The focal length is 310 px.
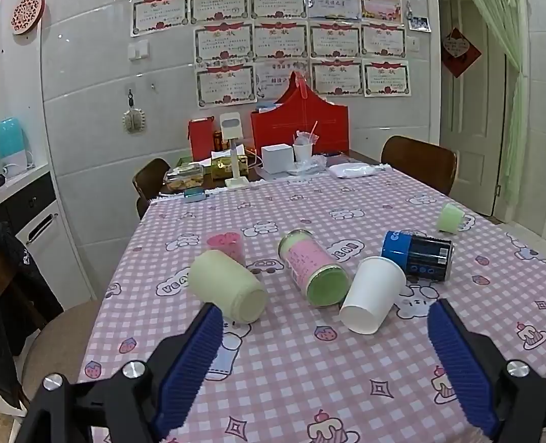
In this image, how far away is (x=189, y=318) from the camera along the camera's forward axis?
43.3 centimetres

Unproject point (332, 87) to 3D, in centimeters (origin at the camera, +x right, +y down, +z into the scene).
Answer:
(27.4, -66.1, 142.0)

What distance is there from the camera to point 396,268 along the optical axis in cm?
38.4

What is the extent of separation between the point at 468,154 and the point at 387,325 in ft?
7.830

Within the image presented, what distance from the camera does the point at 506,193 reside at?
1942mm

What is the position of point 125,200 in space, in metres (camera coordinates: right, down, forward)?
(-0.749, -0.101, 1.449)

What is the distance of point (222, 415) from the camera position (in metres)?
0.280

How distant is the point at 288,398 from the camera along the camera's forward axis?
295mm

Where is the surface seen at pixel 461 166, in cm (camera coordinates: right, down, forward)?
(155.7, -47.1, 223.5)

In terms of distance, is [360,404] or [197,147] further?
[197,147]

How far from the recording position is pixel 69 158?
131.1 cm

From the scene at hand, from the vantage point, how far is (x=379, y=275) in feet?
1.239

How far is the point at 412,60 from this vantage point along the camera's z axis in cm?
141.2

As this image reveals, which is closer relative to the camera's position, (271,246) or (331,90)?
(271,246)

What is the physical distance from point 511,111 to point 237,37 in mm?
1982

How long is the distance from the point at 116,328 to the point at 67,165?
1294 mm

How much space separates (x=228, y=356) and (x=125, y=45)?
4.672 feet

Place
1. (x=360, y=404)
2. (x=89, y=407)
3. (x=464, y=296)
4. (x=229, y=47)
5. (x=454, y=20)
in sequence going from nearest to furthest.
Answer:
(x=89, y=407) → (x=360, y=404) → (x=464, y=296) → (x=229, y=47) → (x=454, y=20)

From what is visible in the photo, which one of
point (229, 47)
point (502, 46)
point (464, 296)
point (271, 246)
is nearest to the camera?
point (464, 296)

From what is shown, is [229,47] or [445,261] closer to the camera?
[445,261]

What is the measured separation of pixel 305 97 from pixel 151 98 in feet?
2.320

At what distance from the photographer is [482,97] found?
1.876 m

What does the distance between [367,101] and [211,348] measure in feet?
5.243
